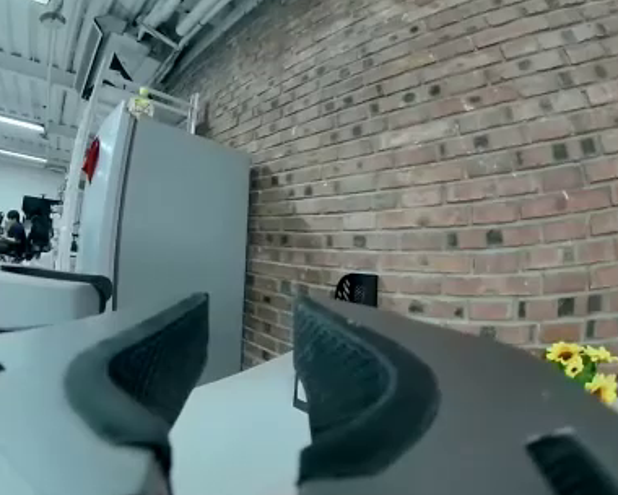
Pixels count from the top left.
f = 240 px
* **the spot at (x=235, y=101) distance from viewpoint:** 42.8 inches
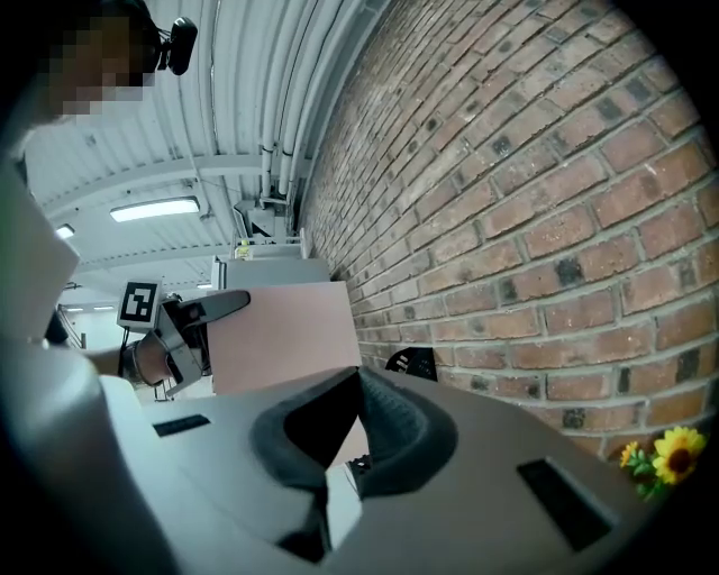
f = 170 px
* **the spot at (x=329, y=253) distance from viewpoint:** 40.6 inches
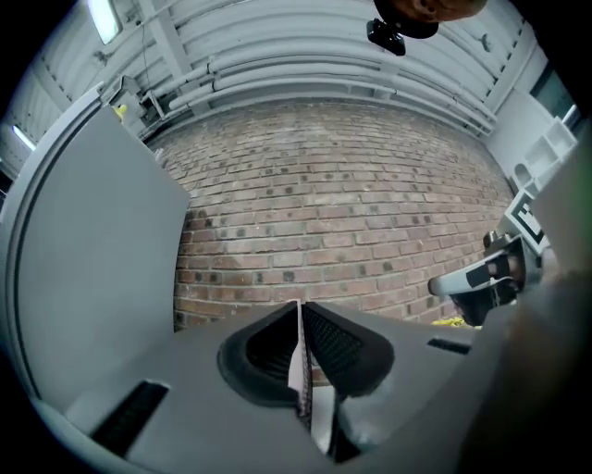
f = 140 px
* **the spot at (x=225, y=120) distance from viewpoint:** 33.2 inches
